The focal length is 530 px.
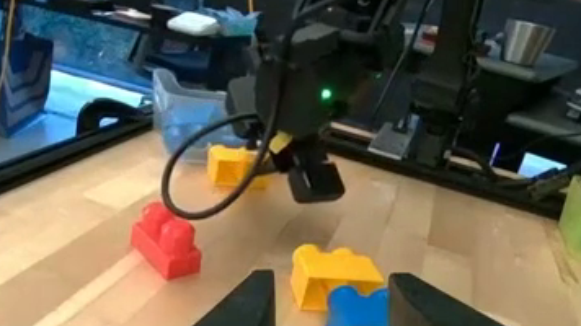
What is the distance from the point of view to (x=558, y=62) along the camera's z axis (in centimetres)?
126.8

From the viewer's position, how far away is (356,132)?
85.7cm

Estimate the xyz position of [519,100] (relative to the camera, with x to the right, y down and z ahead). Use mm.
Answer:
(423, -114, 1003)

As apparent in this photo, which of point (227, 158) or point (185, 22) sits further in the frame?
point (185, 22)

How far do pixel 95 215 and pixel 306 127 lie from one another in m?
0.210

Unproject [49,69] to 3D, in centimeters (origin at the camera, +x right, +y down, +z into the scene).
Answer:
(-138.4, -53.6, 302.3)

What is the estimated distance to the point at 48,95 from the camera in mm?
3268

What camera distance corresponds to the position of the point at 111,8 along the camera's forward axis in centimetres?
228.4

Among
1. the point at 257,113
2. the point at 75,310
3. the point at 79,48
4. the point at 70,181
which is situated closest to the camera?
the point at 75,310

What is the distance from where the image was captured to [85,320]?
1.125 ft

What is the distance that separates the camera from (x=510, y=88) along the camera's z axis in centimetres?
99.7

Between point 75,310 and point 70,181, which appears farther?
point 70,181

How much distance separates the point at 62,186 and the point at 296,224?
0.238m

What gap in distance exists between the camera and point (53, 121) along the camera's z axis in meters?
3.040

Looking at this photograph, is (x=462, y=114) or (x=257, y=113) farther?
(x=462, y=114)

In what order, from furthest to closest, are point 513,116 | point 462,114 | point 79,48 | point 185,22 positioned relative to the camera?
1. point 79,48
2. point 185,22
3. point 513,116
4. point 462,114

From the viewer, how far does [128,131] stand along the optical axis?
2.203 feet

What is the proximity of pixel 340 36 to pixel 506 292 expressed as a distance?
289mm

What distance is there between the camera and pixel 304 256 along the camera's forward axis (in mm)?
426

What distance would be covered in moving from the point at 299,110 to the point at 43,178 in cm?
28.1

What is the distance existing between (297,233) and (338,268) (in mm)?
118

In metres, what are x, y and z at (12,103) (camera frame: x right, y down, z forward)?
(-1.466, -0.312, 2.747)

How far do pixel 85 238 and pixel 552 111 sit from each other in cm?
94.1
